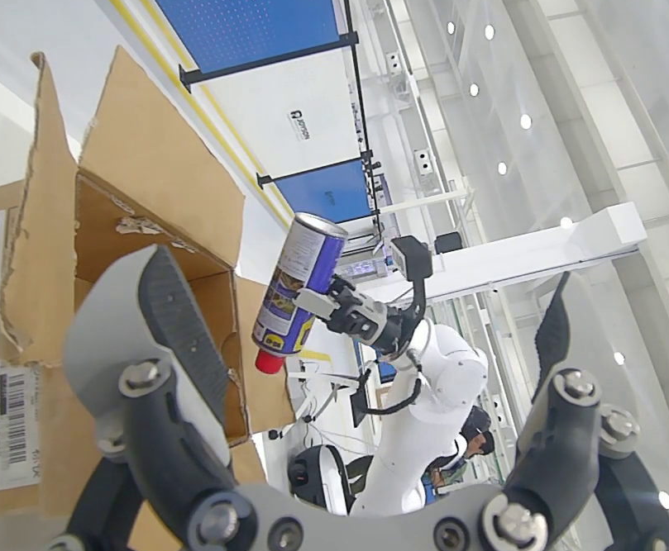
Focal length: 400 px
Operator: does the surface at 442,83 sit further than 10 meters away from the lens
True or false?
Robot: false
Operator: Tell me how far into the scene the surface at 654,203 sits, measured from the camera. [m]
Robot: around 5.36 meters
Operator: The surface at 11,534 is how far from the surface at 442,83? [m]
Robot: around 8.35 meters
Operator: Give the depth of the surface at 11,534 relative to the camera. [m]
Robot: around 0.36 meters
